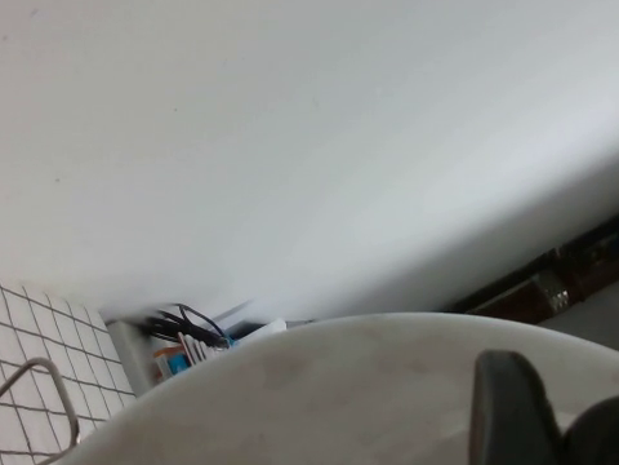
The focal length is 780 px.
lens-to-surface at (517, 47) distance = 0.747 metres
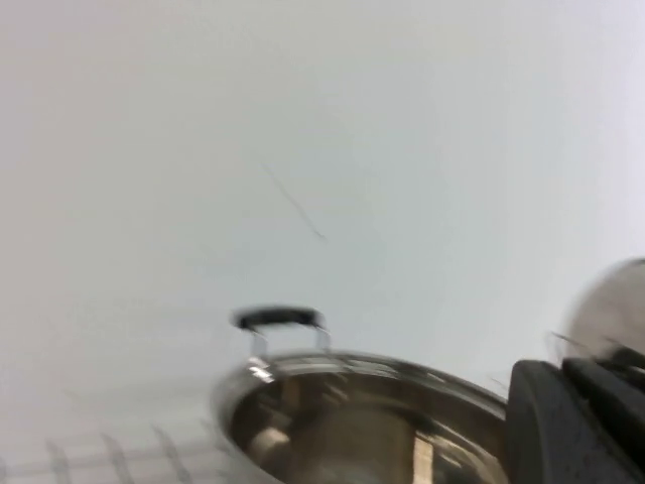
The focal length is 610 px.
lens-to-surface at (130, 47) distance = 0.494 metres
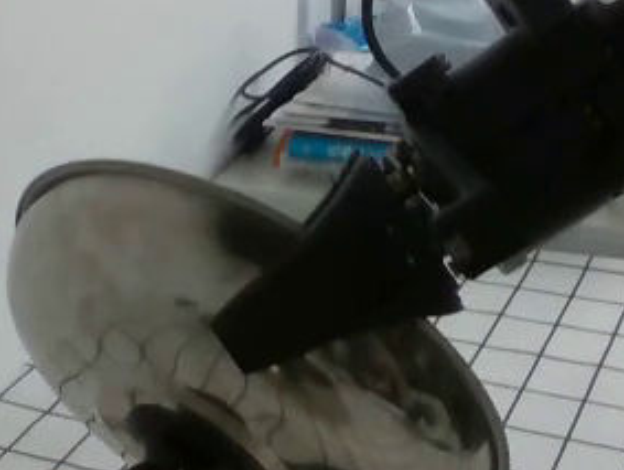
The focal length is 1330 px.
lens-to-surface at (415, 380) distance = 0.458 metres
